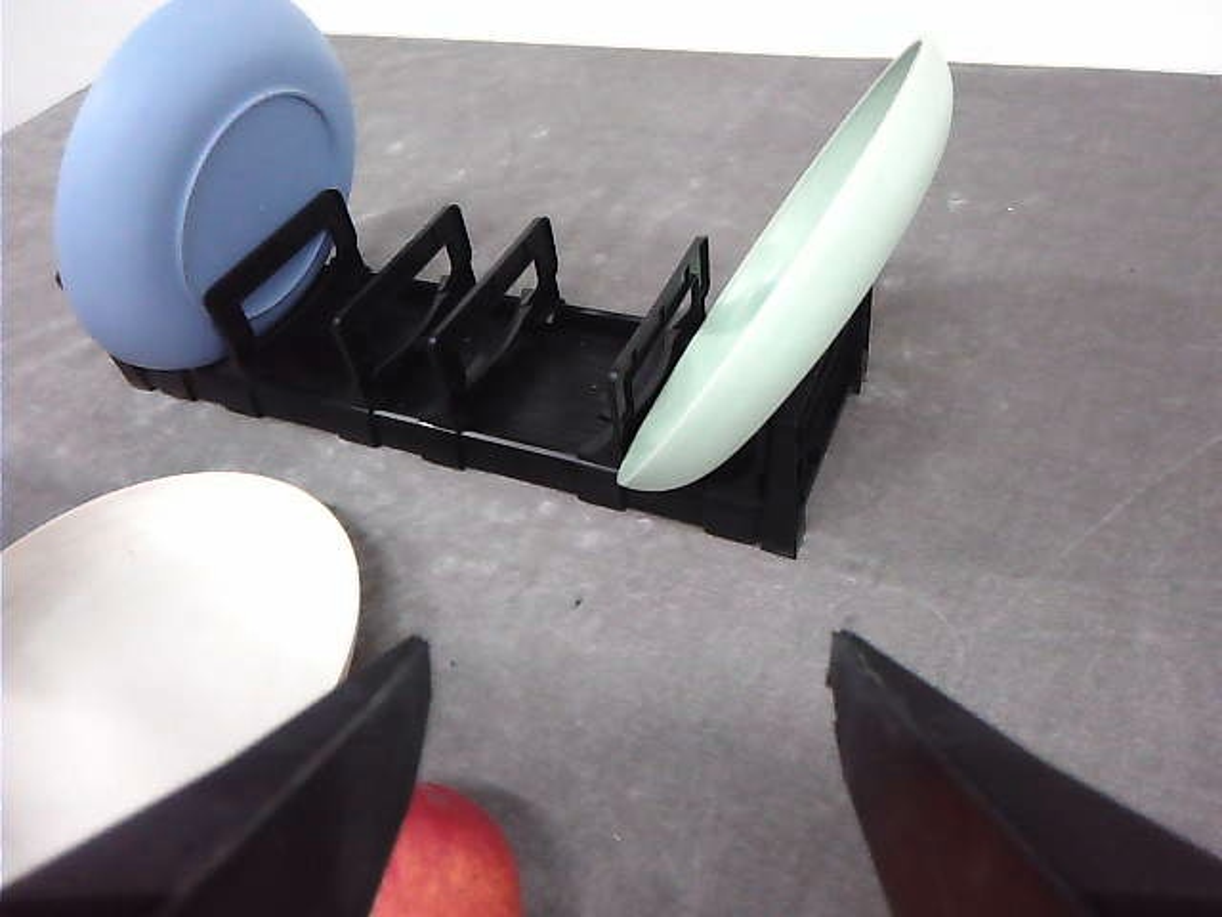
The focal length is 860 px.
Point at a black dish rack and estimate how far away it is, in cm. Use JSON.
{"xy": [461, 371], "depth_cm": 39.6}
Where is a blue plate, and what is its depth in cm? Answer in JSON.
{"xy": [214, 125], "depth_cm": 37.4}
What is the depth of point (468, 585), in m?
0.37
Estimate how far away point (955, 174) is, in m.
0.54
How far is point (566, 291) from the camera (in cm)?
51.0
